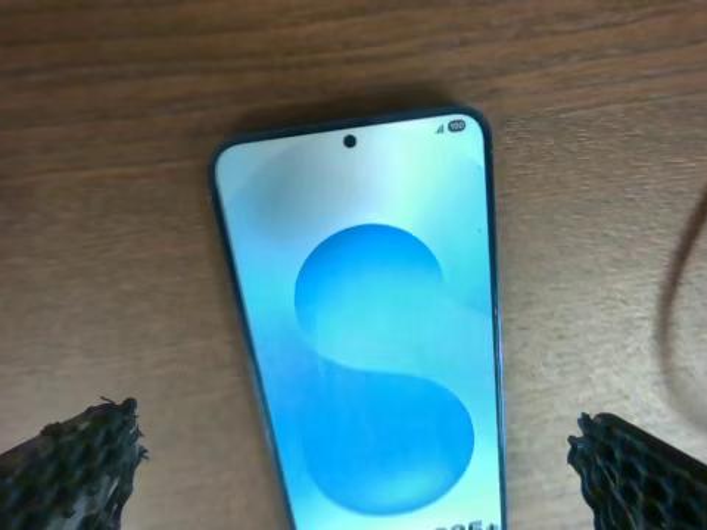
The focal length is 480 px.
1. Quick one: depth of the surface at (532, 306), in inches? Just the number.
6.1
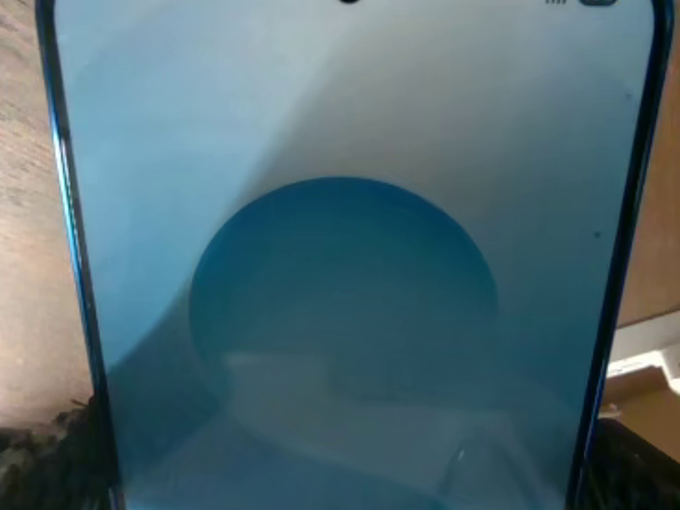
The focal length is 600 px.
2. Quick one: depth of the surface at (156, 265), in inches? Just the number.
3.0
